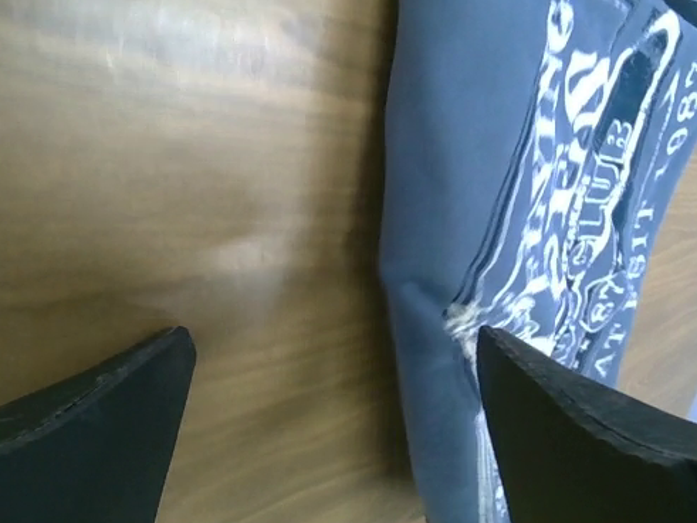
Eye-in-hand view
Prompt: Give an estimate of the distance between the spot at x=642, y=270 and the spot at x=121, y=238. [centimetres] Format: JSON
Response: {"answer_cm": 22.2}

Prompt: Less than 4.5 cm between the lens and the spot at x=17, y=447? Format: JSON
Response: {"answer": false}

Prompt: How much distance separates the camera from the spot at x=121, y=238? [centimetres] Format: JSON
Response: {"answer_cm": 12.9}

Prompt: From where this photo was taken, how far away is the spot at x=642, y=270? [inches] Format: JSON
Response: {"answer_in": 9.8}

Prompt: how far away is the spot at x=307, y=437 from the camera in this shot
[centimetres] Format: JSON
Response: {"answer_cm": 19.8}

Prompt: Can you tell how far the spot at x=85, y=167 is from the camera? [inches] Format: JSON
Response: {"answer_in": 4.7}

